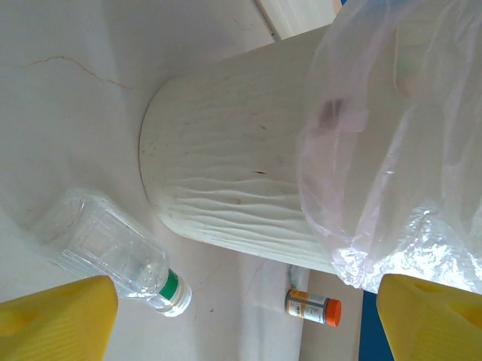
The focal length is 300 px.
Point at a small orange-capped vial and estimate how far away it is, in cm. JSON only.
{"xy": [312, 307], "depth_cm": 60.7}
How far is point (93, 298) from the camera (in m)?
0.081
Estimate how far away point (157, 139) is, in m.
0.294
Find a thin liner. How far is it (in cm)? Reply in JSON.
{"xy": [392, 150], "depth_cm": 15.5}
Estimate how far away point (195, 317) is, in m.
0.390
